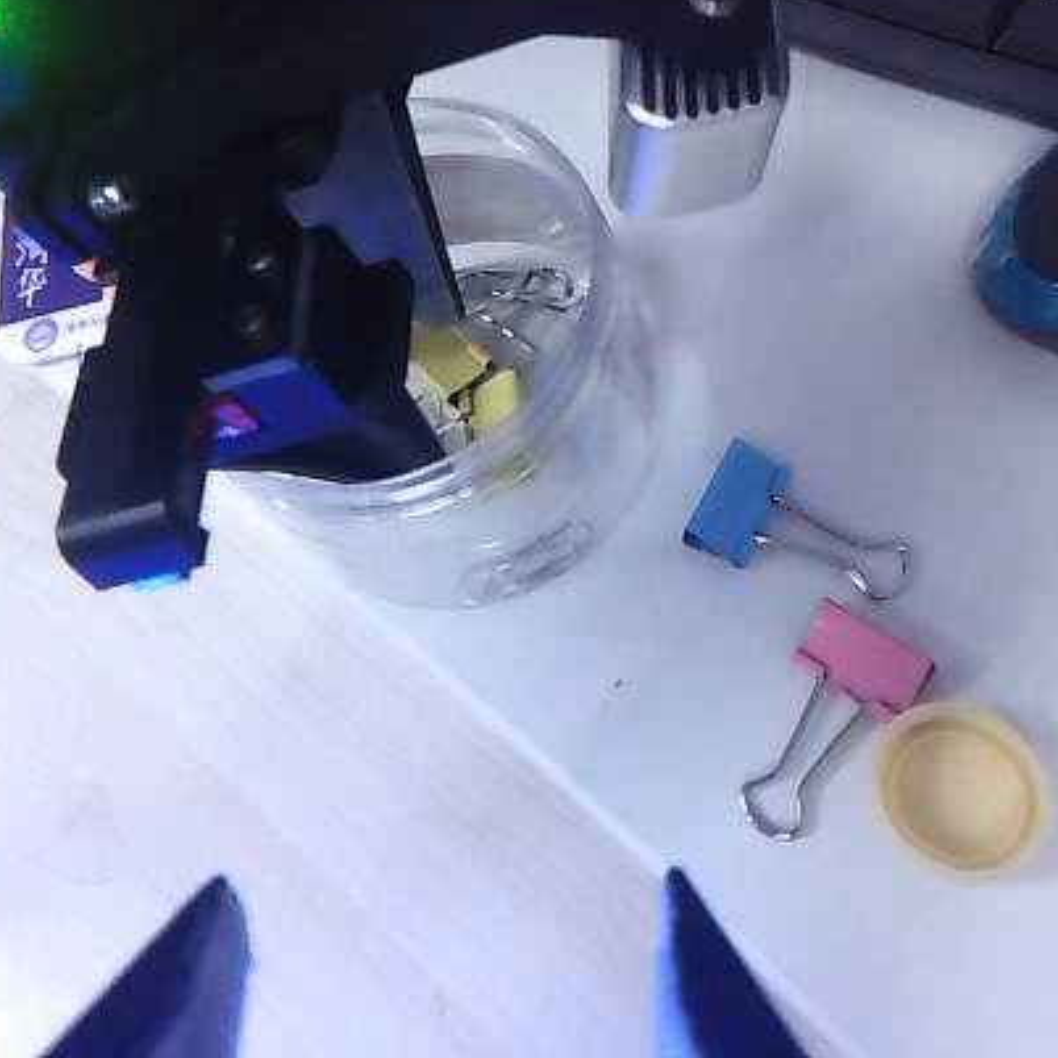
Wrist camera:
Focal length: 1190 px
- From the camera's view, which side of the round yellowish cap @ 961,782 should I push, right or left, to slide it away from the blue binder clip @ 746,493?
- Left
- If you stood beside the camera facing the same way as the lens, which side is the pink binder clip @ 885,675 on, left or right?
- Right
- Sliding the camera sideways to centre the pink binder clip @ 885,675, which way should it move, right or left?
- Right
